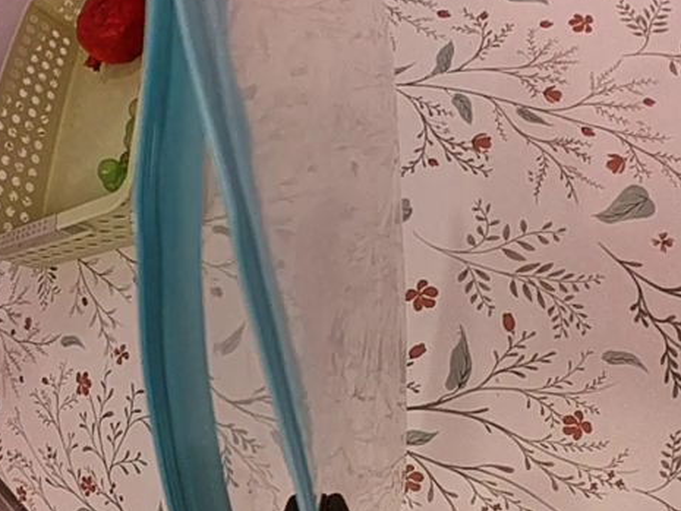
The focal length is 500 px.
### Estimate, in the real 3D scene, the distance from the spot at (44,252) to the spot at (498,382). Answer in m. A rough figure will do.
0.33 meters

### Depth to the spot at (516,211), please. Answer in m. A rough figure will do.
0.25 meters

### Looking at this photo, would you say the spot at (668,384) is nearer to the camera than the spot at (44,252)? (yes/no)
yes

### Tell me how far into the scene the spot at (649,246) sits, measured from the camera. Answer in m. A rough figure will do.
0.22 meters

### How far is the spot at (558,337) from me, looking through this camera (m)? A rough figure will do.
0.23 meters

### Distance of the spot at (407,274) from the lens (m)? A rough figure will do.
0.27 meters

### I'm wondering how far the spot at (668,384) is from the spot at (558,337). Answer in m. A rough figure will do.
0.06 meters

